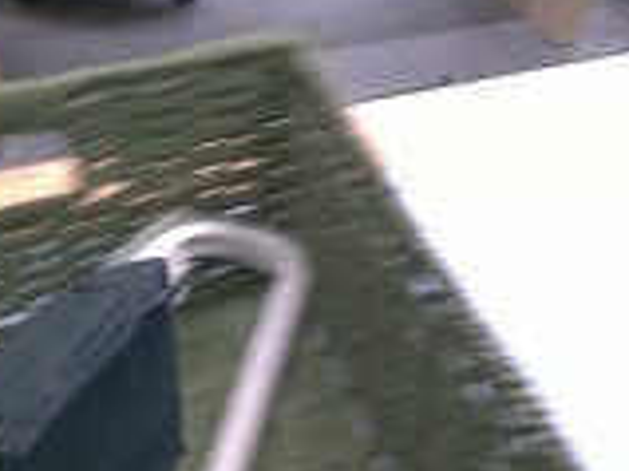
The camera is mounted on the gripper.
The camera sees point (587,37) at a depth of 183.5 cm.
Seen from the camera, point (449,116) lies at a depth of 54.8 cm.
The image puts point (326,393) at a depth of 34.9 cm.
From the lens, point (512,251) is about 42.2 cm away.
